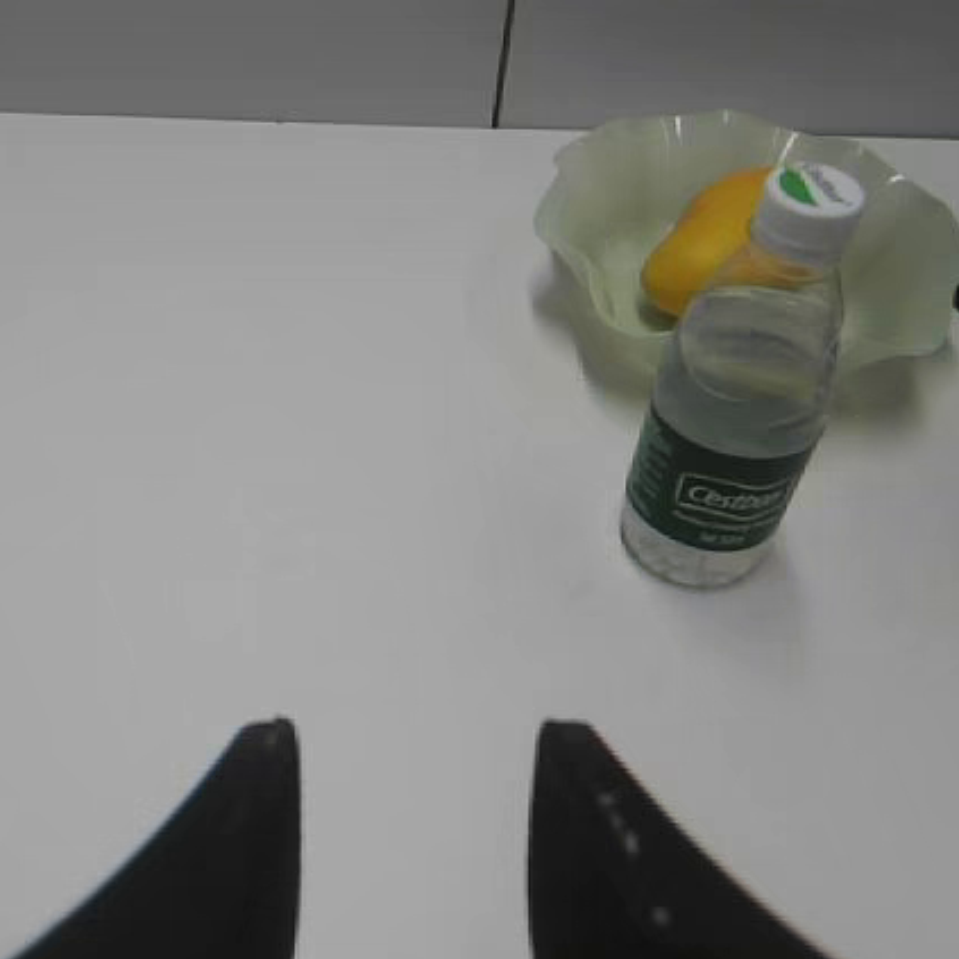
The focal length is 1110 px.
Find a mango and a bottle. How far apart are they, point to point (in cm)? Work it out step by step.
Mango: at (713, 227), depth ≈ 55.0 cm
Bottle: at (733, 429), depth ≈ 39.2 cm
Difference across the image ≈ 11.6 cm
Depth difference = 55.0 − 39.2 = 15.8 cm
Distance = √(difference across the image² + depth difference²) = √(11.6² + 15.8²) = 19.6 cm
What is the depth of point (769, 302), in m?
0.37
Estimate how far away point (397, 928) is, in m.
0.35
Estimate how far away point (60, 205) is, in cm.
61.9
